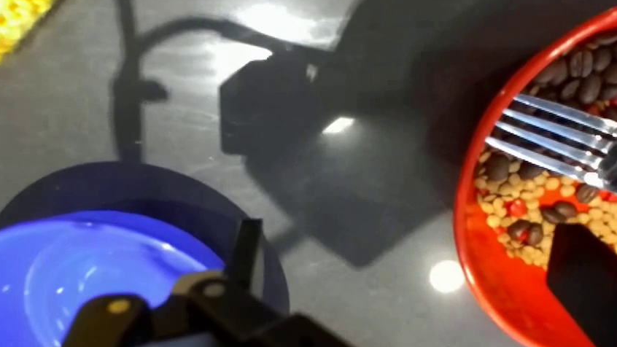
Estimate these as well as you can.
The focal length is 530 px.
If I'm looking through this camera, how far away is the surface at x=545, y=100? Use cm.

Around 20 centimeters

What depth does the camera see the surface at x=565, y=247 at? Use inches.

Around 6 inches

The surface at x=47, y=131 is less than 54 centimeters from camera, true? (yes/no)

Yes

